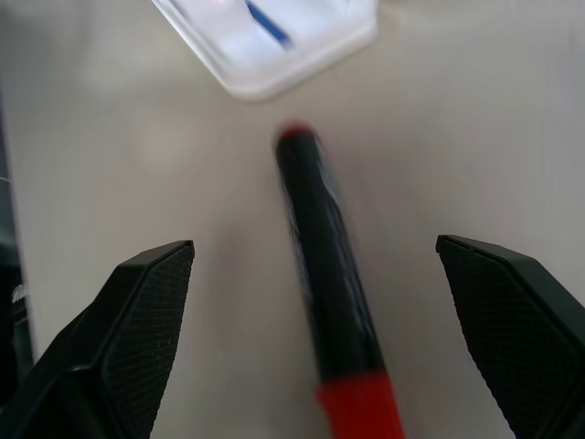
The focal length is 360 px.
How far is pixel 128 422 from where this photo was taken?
0.198ft

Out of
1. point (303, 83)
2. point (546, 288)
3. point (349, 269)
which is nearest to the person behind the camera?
point (546, 288)

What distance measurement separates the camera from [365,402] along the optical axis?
100 millimetres

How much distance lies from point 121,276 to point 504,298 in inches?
2.98

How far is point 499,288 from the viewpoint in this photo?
72mm

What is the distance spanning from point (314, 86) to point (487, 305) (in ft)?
0.449

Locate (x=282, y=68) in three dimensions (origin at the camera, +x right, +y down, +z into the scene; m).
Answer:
(-0.002, -0.079, 0.189)

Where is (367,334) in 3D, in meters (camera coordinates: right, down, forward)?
(0.025, 0.036, 0.112)

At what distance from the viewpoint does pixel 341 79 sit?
17.9cm

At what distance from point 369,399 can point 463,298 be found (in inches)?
1.54

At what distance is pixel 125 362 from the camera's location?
61mm

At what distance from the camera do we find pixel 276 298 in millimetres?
130

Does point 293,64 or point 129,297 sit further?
point 293,64

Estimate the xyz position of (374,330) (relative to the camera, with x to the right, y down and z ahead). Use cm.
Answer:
(2.9, 3.7, 11.7)

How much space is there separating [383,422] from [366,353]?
1.9 centimetres

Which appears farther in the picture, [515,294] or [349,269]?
[349,269]

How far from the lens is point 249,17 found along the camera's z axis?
8.54 inches

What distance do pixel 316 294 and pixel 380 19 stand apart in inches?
6.21

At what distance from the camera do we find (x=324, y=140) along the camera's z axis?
0.531 feet

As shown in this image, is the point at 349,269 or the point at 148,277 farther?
the point at 349,269

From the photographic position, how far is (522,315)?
66mm

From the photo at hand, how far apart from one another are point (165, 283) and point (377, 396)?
0.067m

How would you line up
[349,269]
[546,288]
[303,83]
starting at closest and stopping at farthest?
[546,288], [349,269], [303,83]
